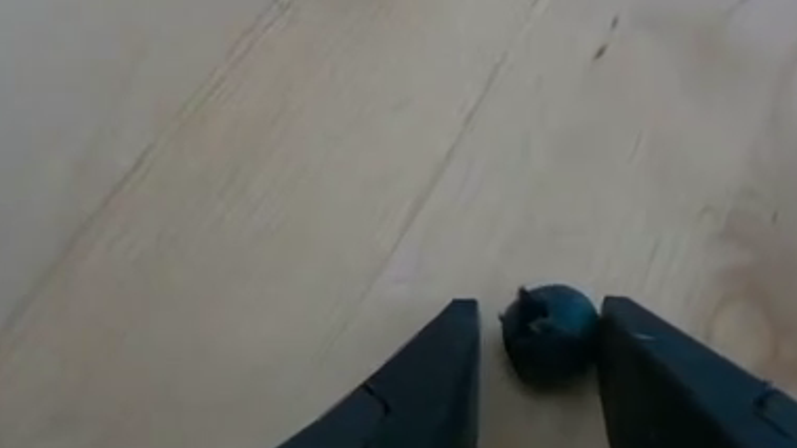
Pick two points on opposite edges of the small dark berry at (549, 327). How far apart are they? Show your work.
True size ≈ 1.6 cm
Opposite edges: (549, 284), (549, 390)
Apparent size = 390 − 284 = 106 px
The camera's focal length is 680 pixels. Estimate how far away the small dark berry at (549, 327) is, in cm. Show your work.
Distance from the camera = focal length × true size ÷ apparent size = 680 × 1.6 ÷ 106 = 10.3 cm
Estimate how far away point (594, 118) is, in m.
0.122
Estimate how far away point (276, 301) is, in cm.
10.6
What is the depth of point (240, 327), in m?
0.105
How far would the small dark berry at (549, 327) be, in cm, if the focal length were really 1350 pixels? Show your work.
Distance from the camera = focal length × true size ÷ apparent size = 1350 × 1.6 ÷ 106 = 20.4 cm
